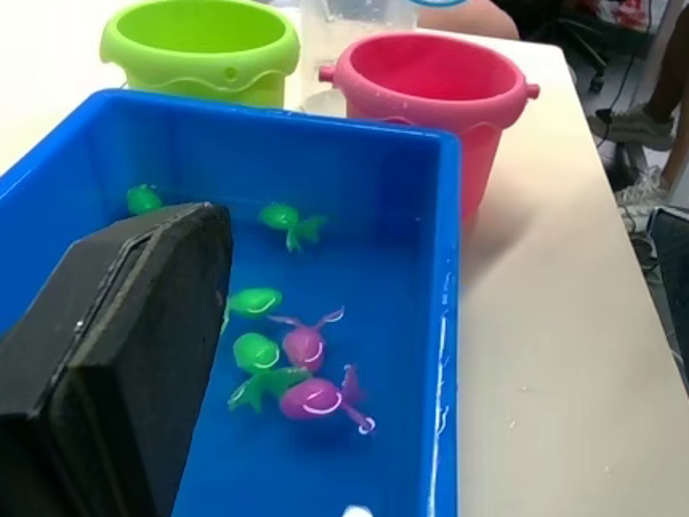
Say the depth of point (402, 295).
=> 31cm.
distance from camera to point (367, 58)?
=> 38cm.
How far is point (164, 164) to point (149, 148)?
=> 1cm.
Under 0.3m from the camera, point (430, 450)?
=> Yes.
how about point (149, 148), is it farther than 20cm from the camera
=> Yes.
